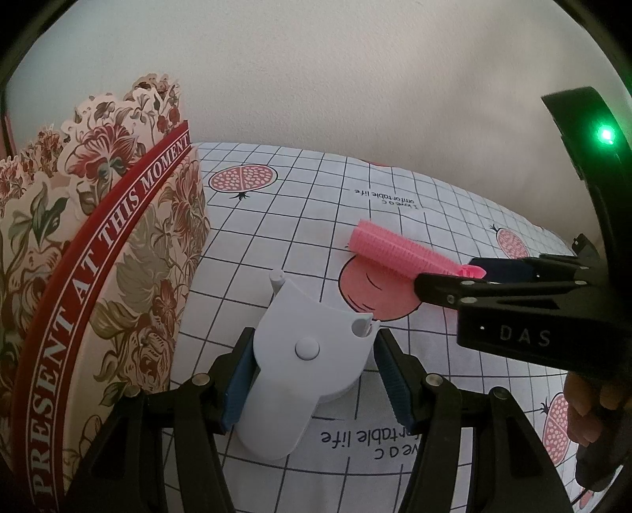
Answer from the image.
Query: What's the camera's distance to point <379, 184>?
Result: 234 mm
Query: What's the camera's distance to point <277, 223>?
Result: 176 mm
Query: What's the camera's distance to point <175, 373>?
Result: 100 mm
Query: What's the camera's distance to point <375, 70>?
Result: 219 mm
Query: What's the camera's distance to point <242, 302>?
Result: 132 mm
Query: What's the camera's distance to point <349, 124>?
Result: 283 mm
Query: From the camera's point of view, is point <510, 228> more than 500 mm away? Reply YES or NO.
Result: NO
